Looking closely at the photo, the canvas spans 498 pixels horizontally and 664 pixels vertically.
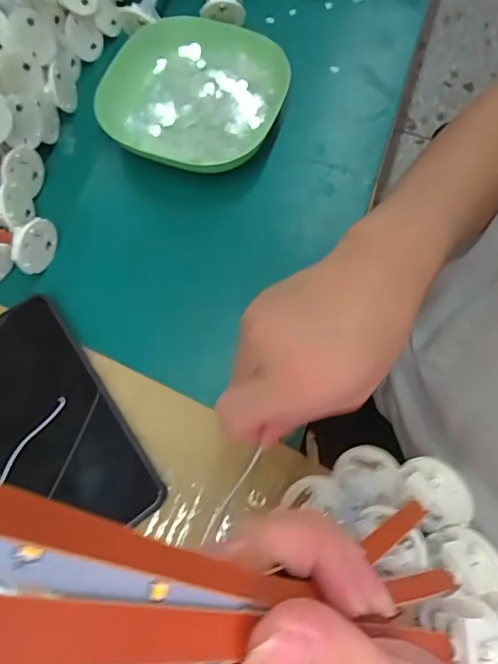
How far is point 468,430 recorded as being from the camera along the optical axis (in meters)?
0.340

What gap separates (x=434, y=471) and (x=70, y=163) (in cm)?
34.2

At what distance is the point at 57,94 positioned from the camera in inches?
13.97

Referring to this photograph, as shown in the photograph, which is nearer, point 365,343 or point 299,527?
point 299,527

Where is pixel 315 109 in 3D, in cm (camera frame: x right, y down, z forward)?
(5.7, -19.3, 37.2)

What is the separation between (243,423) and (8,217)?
0.723 feet

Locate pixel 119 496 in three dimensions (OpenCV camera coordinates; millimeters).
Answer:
(-75, 94, 276)

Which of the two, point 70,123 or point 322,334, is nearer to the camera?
point 322,334

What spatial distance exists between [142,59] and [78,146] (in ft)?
0.323

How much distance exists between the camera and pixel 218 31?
14.28 inches

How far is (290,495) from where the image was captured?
25.6 centimetres

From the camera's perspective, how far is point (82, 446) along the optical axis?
0.281 metres

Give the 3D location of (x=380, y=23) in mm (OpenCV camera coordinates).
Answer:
(126, -295, 403)

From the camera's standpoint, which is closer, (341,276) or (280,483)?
(341,276)

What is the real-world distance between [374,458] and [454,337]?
0.119m

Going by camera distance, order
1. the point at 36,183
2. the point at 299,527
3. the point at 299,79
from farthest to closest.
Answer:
1. the point at 299,79
2. the point at 36,183
3. the point at 299,527

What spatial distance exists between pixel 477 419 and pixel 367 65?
31.6cm

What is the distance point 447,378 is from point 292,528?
22.8 cm

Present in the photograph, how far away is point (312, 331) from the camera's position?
0.733 feet

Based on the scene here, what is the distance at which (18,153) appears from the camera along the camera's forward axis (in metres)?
0.323

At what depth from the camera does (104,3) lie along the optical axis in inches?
15.01

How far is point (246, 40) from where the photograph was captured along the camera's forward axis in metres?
0.362

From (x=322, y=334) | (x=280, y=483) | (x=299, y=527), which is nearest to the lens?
(x=299, y=527)
